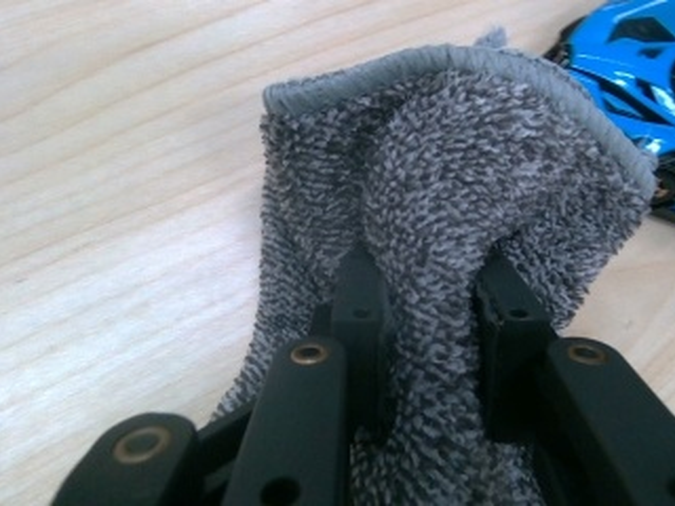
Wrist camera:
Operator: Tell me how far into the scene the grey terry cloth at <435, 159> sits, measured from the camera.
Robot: Approximately 7.5 cm.
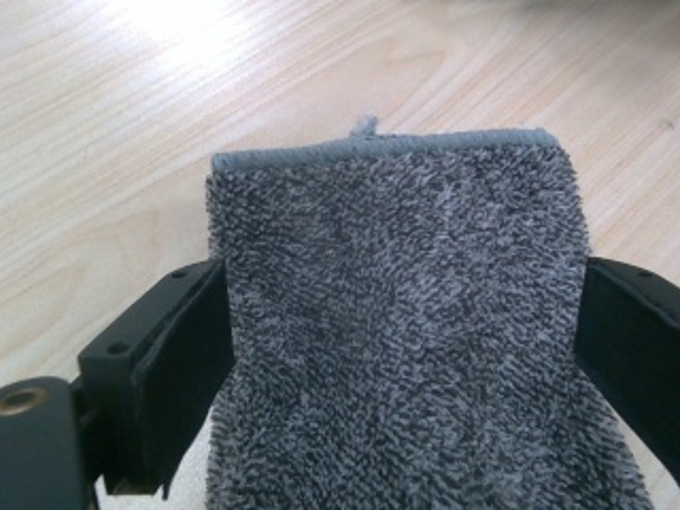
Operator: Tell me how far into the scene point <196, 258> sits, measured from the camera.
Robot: Approximately 16.0 cm.
